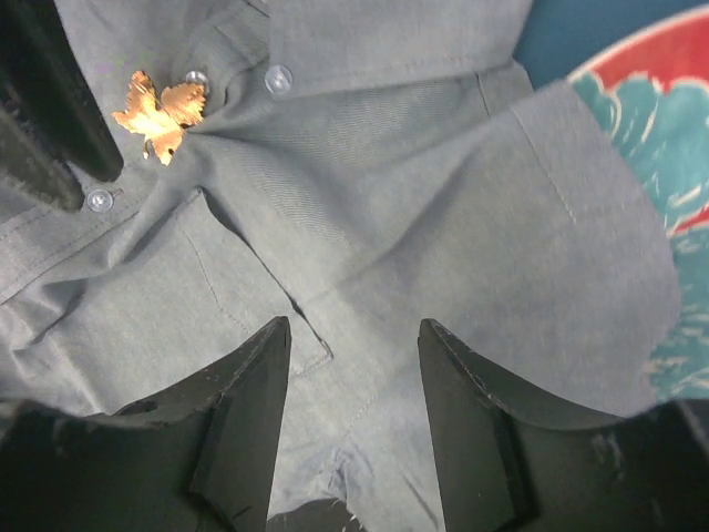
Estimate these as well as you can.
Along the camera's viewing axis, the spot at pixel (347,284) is 22 cm out.
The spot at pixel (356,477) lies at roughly 24 cm from the camera.
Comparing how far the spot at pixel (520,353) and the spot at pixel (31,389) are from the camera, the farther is the spot at pixel (31,389).
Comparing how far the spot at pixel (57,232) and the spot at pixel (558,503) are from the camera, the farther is the spot at pixel (57,232).
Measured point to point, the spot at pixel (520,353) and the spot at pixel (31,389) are 28 cm apart.
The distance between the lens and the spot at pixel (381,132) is 20 cm.
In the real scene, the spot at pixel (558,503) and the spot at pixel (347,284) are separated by 17 cm, point to point.
